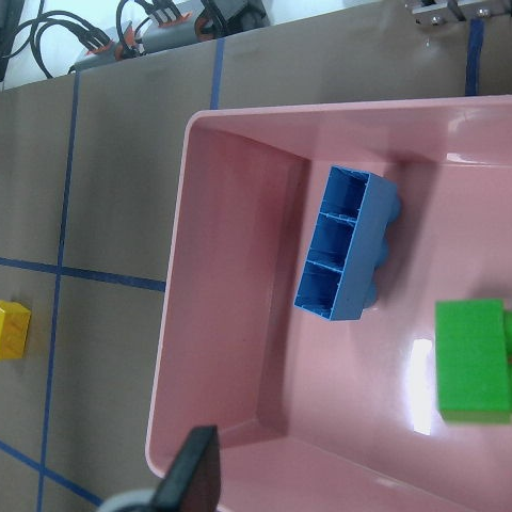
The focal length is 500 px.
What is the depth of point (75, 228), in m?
0.582
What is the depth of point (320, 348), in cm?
38.3
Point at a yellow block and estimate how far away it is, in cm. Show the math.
Pixel: (10, 319)
Endpoints: (9, 302), (9, 358)
Size in the image = 358 - 302 = 56 px
Actual size ≈ 7.1 cm
Depth = focal length * actual size / size in the image = 500 * 7.1 / 56 = 63.4 cm
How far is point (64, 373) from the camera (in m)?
0.579
